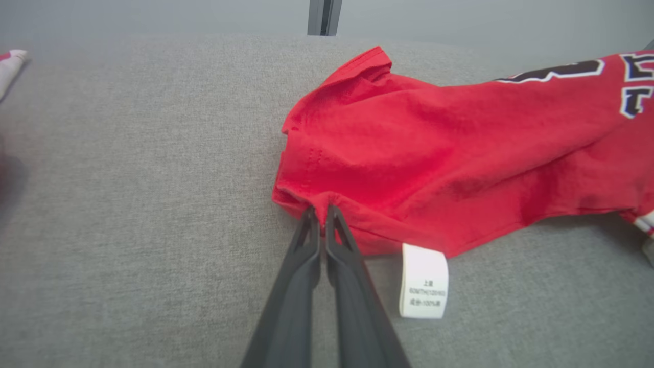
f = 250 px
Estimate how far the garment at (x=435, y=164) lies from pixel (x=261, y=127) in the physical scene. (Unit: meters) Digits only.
0.123

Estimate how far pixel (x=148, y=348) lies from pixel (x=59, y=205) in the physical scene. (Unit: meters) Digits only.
0.098

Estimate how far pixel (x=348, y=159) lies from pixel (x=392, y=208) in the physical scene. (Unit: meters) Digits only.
0.037

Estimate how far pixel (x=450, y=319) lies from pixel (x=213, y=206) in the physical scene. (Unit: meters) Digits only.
0.144

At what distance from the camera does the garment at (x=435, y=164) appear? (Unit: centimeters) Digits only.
15.3

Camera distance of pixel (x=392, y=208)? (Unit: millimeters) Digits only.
143

